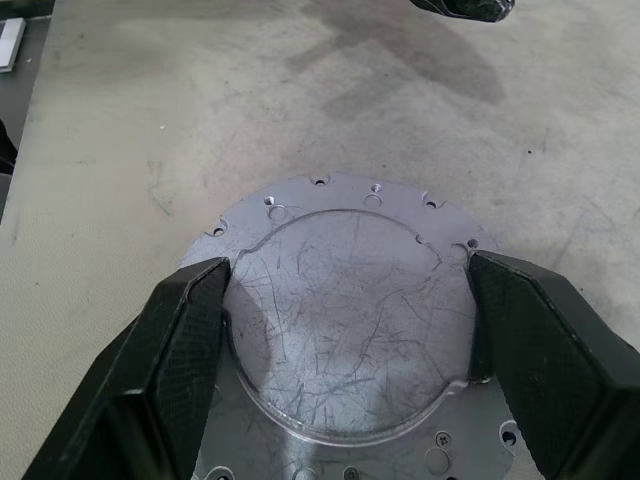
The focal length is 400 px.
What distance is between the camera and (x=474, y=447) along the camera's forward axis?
8.2 cm

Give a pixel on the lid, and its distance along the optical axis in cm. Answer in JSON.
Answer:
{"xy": [350, 331], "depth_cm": 9.2}

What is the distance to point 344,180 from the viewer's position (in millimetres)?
116

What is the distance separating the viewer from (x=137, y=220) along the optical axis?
130mm

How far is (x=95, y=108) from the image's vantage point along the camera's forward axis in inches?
6.27

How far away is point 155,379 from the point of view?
0.059 meters

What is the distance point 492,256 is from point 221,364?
0.229ft

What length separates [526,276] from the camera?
0.246ft

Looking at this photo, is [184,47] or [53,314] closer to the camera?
[53,314]

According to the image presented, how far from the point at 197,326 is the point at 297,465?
0.036 meters

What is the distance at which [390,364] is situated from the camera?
0.088 meters

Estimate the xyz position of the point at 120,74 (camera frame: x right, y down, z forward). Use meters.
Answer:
(-0.085, -0.073, 0.171)

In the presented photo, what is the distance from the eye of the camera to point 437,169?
150 mm

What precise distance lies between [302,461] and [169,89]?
152 mm

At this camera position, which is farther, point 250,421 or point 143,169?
point 143,169

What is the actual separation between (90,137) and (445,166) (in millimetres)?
137

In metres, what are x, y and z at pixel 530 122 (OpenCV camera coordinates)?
(0.088, -0.048, 0.159)
